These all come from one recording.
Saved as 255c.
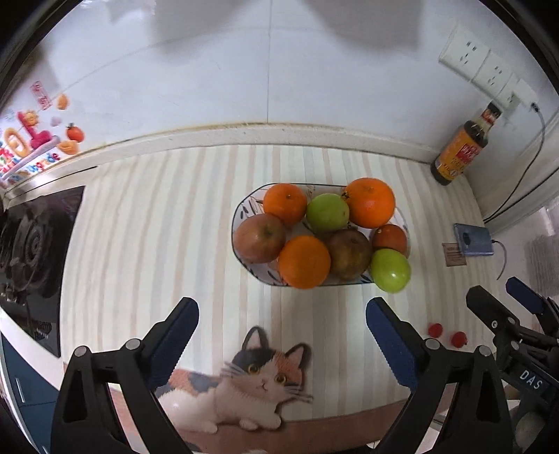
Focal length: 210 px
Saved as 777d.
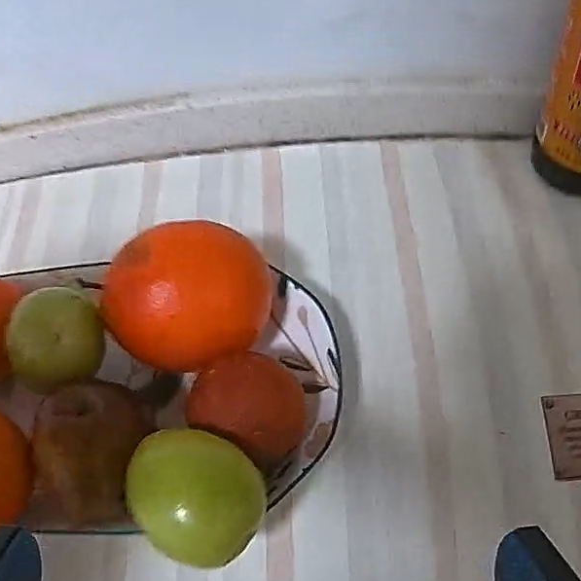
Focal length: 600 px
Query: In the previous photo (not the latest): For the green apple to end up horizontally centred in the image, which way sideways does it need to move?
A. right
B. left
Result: B. left
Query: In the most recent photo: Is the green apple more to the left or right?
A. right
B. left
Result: B. left
